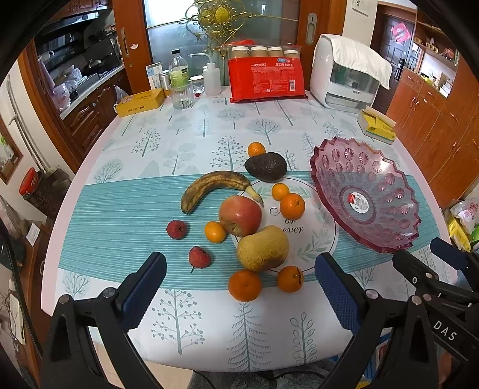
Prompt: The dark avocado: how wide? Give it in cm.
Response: 7.3 cm

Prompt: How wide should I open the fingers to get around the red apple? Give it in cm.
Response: 6.4 cm

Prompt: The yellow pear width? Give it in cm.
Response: 7.1 cm

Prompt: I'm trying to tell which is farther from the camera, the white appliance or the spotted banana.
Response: the white appliance

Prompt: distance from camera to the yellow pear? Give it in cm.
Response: 22.1 cm

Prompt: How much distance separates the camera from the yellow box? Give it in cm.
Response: 52.3 cm

